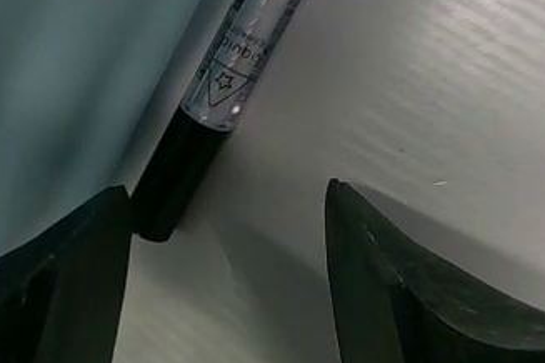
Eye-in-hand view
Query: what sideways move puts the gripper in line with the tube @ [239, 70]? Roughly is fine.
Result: 3 mm right.
